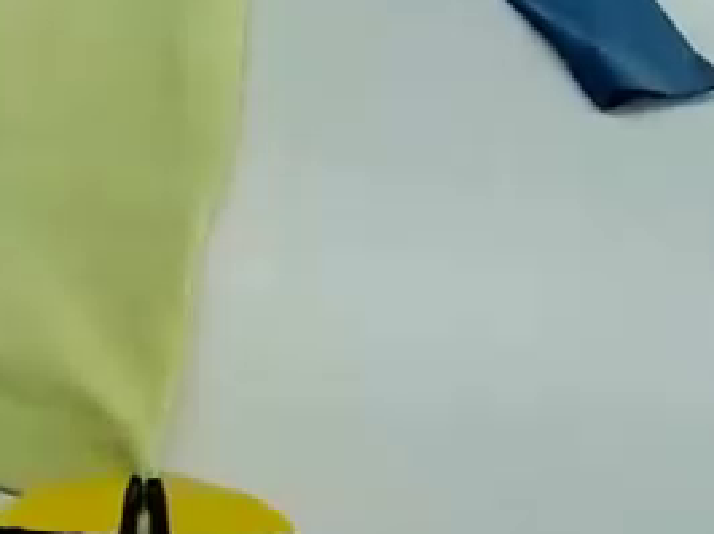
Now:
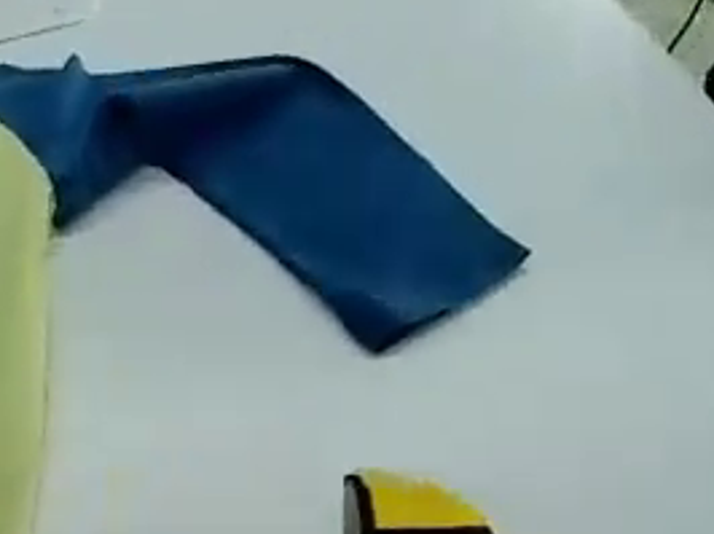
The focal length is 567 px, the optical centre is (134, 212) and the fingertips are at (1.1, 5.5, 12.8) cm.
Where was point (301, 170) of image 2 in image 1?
out of view
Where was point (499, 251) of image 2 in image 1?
[701, 68]
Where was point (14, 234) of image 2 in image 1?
out of view
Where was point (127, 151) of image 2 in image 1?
out of view
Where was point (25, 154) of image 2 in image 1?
out of view
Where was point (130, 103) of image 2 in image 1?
out of view
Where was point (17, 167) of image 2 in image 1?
out of view
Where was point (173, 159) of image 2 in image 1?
out of view
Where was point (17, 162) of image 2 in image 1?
out of view
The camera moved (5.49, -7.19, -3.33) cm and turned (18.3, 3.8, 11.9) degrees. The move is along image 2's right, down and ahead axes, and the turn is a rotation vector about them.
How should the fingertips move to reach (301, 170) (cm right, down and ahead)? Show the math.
Same point in image 1: out of view, so can't triangulate
Estimated depth ≈ 27.3 cm
Right of the camera ≈ 8.3 cm
Down from the camera ≈ -2.1 cm
From the fingertips = (right, down, depth) - fingertips = (8.3, -2.1, 27.3) - (1.1, 5.5, 12.8) = (7.2, -7.6, 14.5) cm
Between the fingers? no
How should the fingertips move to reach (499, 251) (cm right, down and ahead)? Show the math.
Same point in image 1: (701, 68)
Lens distortion: too large to triangulate
Estimated depth ≈ 20.5 cm
Right of the camera ≈ 15.5 cm
Down from the camera ≈ 1.6 cm
From the fingertips = (right, down, depth) - fingertips = (15.5, 1.6, 20.5) - (1.1, 5.5, 12.8) = (14.4, -3.9, 7.7) cm
Between the fingers? no
